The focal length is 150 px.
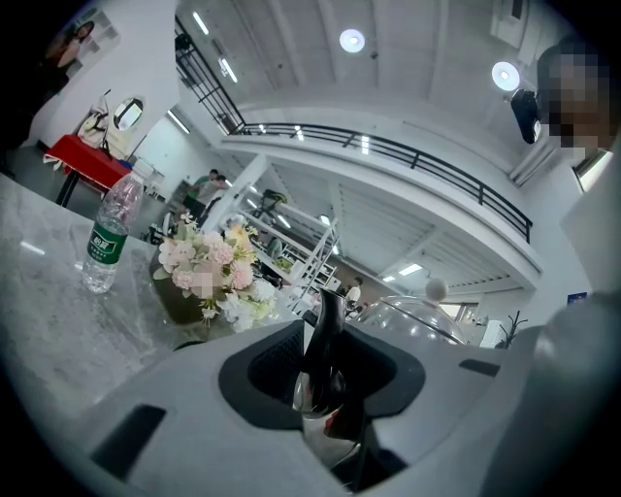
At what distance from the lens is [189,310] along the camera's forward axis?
0.21 meters

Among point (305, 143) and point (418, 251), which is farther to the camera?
point (418, 251)

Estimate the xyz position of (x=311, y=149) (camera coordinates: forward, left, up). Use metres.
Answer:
(2.236, 0.073, 1.665)

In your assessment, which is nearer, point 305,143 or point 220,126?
point 305,143

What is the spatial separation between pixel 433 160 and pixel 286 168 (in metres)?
3.06

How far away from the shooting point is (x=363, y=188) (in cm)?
205.4

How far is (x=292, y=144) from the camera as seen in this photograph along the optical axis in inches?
93.06

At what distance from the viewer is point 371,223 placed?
3.35 meters

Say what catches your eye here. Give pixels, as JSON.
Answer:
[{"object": "dark spout", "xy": [329, 315]}]

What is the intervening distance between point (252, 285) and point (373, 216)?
316.5 centimetres

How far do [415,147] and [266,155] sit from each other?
3.05 meters

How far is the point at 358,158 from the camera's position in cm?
192.7

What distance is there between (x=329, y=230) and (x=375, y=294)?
4.19 meters

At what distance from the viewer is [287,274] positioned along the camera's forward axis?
190.6cm

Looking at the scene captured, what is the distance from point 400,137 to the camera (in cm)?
253.3

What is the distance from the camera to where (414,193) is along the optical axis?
1672mm

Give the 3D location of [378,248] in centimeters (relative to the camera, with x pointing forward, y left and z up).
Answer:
(423.1, -189.2, -2.0)

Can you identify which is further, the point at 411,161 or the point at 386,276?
the point at 386,276
